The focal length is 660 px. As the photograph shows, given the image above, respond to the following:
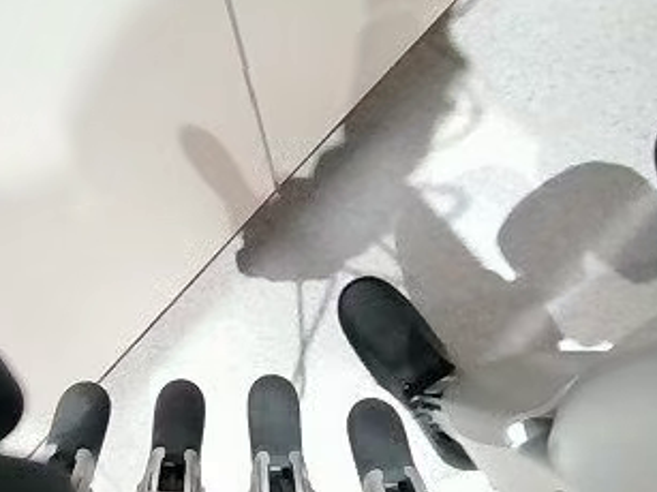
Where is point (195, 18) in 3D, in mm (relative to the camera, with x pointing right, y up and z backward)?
(-58, 98, -283)

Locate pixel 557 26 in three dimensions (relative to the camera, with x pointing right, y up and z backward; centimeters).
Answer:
(19.4, 19.2, -64.8)

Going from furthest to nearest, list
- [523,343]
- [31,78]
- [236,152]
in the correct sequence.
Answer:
[523,343]
[236,152]
[31,78]

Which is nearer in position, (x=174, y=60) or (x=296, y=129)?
(x=174, y=60)

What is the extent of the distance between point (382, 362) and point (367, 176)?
0.17 m

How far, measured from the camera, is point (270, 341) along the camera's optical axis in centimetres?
58.3

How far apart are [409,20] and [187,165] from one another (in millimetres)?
230

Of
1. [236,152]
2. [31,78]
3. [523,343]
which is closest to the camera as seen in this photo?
[31,78]

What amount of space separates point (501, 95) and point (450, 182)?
0.09 m

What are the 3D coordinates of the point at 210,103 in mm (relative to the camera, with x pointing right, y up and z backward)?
(-64, 76, -352)

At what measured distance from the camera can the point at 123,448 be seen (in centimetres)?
55.6

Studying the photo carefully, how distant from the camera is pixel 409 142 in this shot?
621 millimetres

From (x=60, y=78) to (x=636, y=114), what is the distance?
21.38 inches

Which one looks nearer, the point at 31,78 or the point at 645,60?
the point at 31,78

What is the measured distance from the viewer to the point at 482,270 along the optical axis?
61.1 centimetres

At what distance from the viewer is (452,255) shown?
61.0 centimetres

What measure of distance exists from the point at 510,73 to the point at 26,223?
1.569ft

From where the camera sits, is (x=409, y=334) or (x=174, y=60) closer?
(x=174, y=60)

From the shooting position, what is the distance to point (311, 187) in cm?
60.8

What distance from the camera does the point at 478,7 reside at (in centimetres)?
64.2

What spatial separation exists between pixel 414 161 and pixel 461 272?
106mm

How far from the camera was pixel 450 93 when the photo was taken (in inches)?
24.83

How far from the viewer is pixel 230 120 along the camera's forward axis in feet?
1.28
